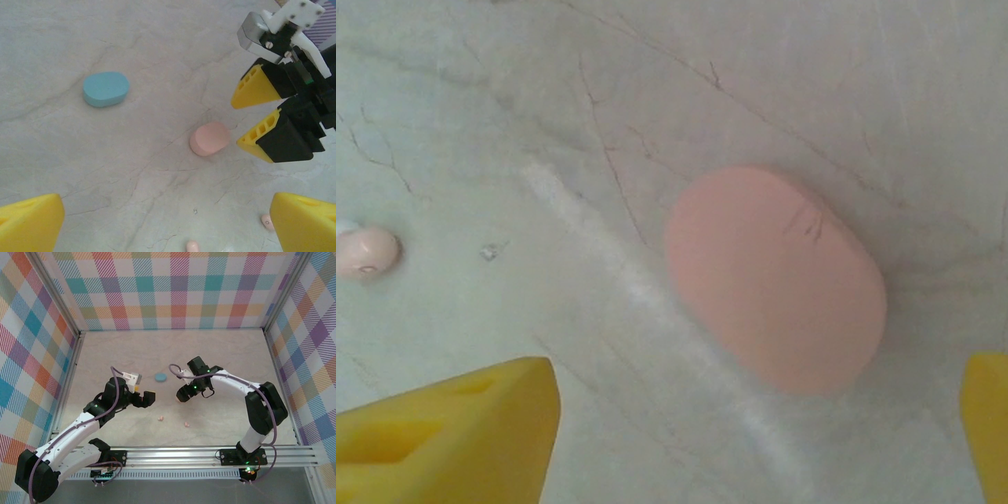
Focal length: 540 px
**Question:** Which side of the fingers is the pink case at column 777, row 278 on, and how far over in centimeters?
**Answer:** Right: 0.5 cm

**Question:** Project the fingertip-to-pink case at column 777, row 278 vector onto the approach axis: how long is it?
A: 3.5 cm
B: 6.3 cm
**Answer:** A

